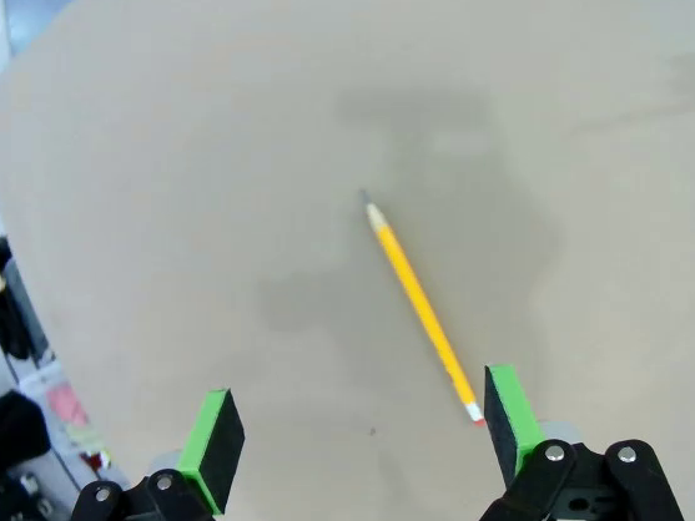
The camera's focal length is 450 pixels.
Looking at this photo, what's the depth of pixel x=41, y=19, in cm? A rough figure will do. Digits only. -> 130
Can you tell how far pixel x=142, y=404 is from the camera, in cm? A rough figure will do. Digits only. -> 32
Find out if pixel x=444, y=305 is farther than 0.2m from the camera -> Yes.
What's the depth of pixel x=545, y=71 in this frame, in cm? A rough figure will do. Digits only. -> 22
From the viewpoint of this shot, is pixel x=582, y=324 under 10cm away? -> No.
